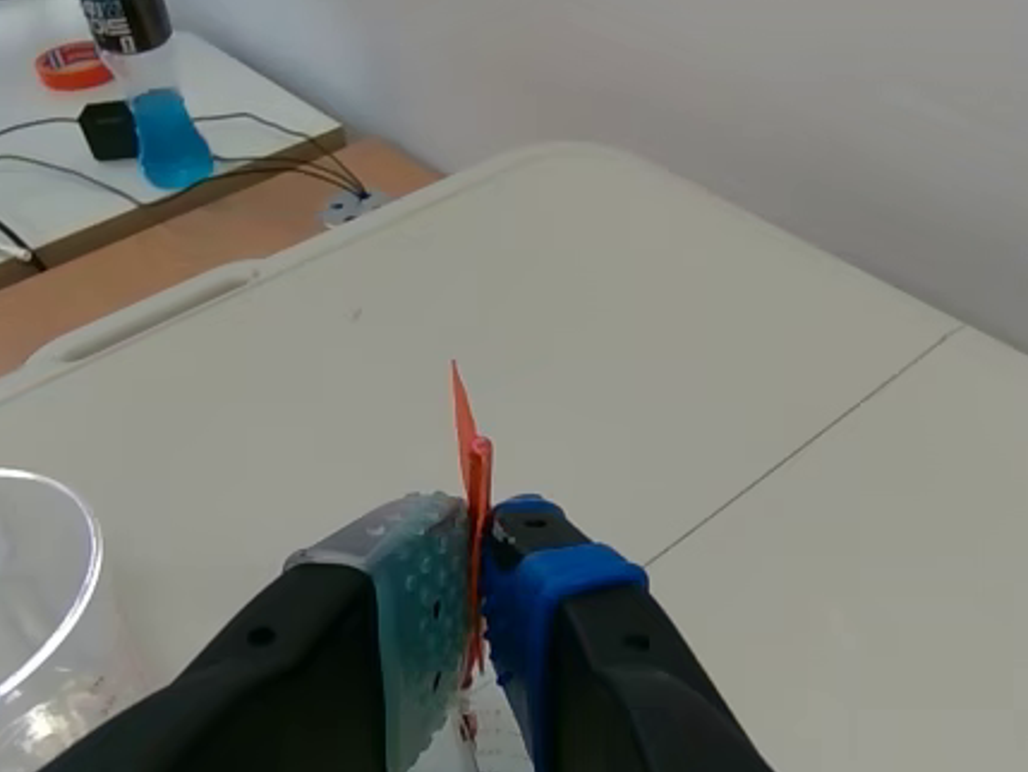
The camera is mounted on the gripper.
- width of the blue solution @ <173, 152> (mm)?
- Approximately 59 millimetres.
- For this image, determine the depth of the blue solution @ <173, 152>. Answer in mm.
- Approximately 920 millimetres.
